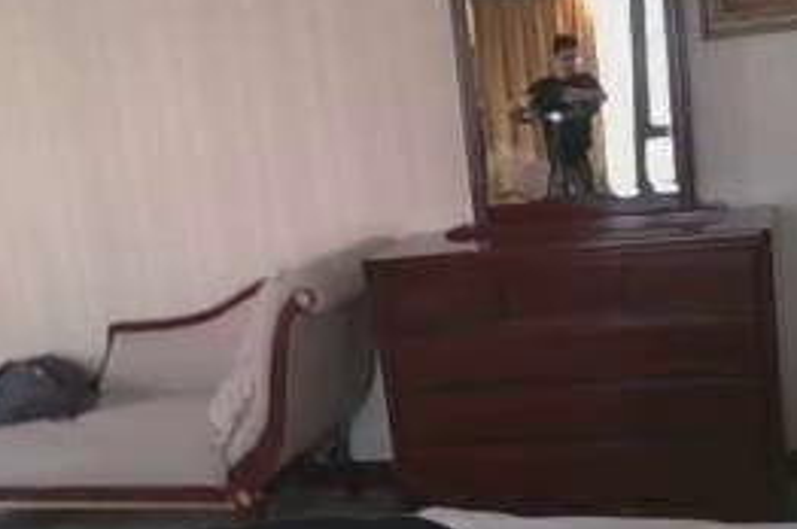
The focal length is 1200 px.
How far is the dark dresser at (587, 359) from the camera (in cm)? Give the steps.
Real span ≈ 112.9 cm
Edges: (382, 353), (777, 366)
Span in the image = √((777 - 382)² + (366 - 353)²) = 395 px
Distance from the camera = focal length × real span / span in the image = 1200 × 112.9 / 395 = 343.0 cm
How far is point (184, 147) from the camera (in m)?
4.079
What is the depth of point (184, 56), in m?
3.995
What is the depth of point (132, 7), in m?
4.003
